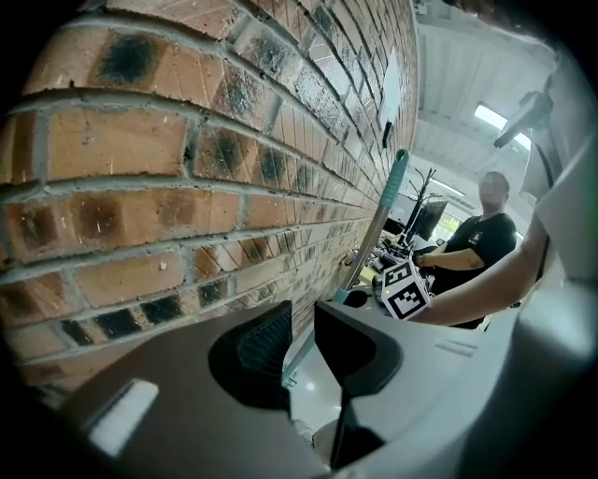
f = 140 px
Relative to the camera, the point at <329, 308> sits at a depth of 3.4 in.
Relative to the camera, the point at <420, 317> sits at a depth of 7.5 in.
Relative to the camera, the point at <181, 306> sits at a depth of 5.5 in.
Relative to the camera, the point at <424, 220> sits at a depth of 76.3 in.
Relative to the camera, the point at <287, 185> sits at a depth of 7.8 in.
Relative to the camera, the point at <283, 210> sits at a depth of 8.5 in.
